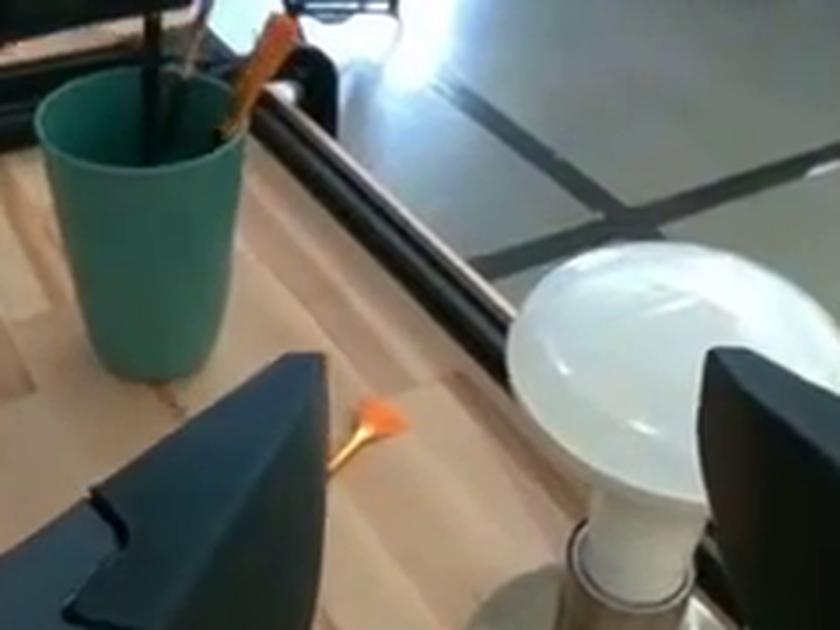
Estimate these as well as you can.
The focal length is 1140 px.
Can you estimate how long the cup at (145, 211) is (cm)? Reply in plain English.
The length of the cup at (145, 211) is about 13.9 centimetres.
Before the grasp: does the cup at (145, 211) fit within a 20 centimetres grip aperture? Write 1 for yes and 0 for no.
1
